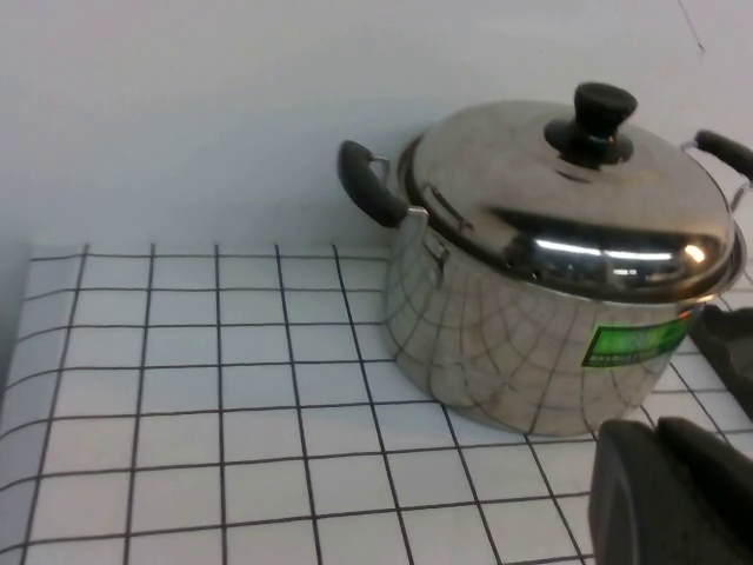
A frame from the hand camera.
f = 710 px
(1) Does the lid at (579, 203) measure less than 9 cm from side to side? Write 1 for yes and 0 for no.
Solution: 0
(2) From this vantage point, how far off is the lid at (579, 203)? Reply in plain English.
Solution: From where the picture was taken, the lid at (579, 203) is about 416 mm away.
